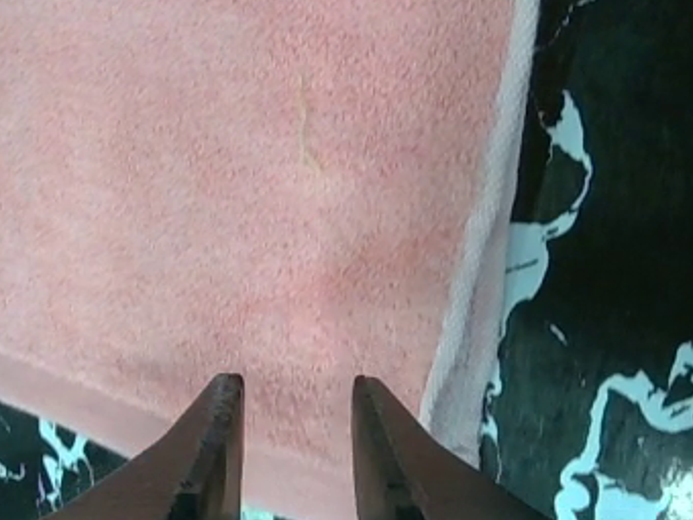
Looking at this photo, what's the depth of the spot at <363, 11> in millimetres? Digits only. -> 172
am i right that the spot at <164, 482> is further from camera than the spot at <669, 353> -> No.
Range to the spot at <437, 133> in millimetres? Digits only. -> 169
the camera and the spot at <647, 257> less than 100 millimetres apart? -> No.
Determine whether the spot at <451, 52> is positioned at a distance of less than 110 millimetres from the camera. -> No.
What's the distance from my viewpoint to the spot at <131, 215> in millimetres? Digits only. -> 211
